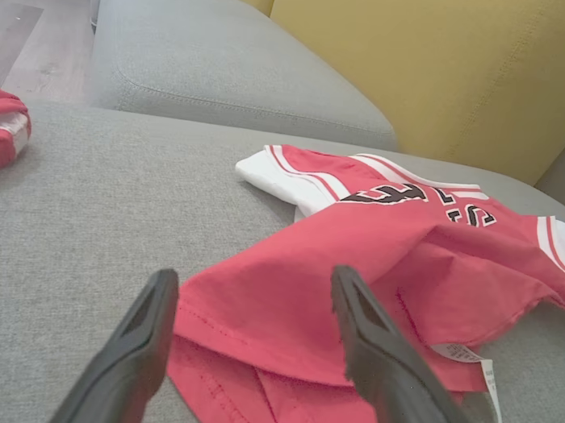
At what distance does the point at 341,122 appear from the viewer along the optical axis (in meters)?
0.734

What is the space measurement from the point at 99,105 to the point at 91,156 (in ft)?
1.249

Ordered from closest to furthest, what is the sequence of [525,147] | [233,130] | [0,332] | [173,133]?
[0,332] < [173,133] < [233,130] < [525,147]

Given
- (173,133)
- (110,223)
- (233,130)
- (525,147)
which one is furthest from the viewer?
(525,147)

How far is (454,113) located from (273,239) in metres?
0.678

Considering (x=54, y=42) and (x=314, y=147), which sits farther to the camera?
(x=54, y=42)

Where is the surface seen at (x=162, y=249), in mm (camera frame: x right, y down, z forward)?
(-72, 23, 231)

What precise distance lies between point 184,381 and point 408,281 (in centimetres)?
13.2

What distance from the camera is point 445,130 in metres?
0.787

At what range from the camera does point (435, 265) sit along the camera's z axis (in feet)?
0.701

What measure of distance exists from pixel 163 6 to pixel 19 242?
0.908m

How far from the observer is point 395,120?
88.5 cm

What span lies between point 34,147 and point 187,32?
59.4 cm

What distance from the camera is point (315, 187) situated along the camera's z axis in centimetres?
29.2

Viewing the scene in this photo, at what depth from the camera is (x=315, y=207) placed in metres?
0.272

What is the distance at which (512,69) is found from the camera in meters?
0.706

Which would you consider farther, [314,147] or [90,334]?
[314,147]

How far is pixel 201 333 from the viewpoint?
180 millimetres

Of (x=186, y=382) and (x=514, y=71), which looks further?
(x=514, y=71)

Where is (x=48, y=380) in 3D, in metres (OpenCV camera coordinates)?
(-0.097, 0.070, 0.151)

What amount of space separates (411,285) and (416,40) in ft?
2.553

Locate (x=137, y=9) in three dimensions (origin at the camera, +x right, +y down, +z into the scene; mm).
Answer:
(-319, -446, 878)

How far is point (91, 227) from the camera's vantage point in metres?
0.227
